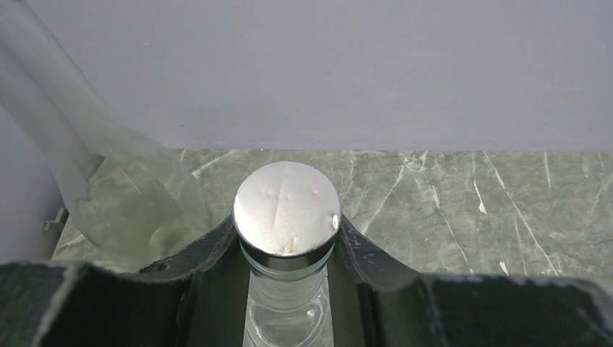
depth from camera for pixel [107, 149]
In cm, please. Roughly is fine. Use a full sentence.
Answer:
From where the picture was taken, pixel [107, 149] is about 17 centimetres away.
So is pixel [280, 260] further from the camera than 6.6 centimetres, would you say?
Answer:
yes
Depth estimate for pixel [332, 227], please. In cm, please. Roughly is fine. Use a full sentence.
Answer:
Pixel [332, 227] sits 10 centimetres from the camera.
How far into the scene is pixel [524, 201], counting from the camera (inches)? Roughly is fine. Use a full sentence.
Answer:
From the viewpoint of this photo, pixel [524, 201] is 16 inches away.
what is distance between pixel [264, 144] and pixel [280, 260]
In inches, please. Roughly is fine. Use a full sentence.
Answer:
Taking depth into account, pixel [264, 144] and pixel [280, 260] are 13 inches apart.
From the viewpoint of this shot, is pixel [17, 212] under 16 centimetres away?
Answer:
no
